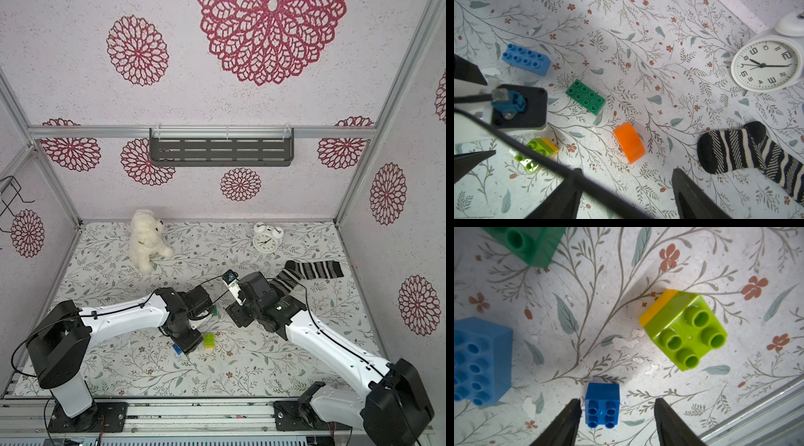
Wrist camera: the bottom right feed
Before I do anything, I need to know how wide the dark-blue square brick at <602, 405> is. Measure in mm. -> ~30 mm
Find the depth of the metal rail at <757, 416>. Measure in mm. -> ~139 mm
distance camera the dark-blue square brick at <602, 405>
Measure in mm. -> ~107 mm
